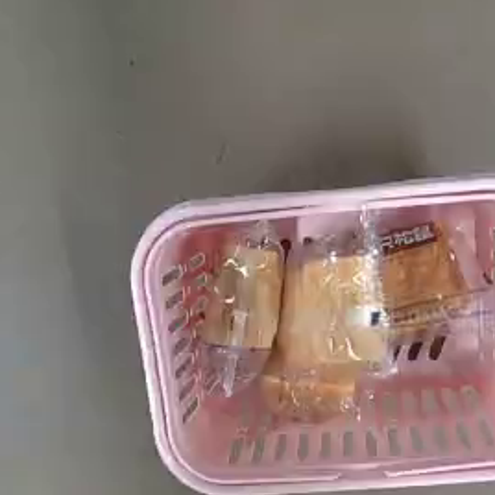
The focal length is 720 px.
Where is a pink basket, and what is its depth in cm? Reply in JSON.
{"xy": [462, 416], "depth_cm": 53.1}
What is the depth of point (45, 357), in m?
0.635
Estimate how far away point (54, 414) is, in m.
0.648
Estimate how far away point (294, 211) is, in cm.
42.1
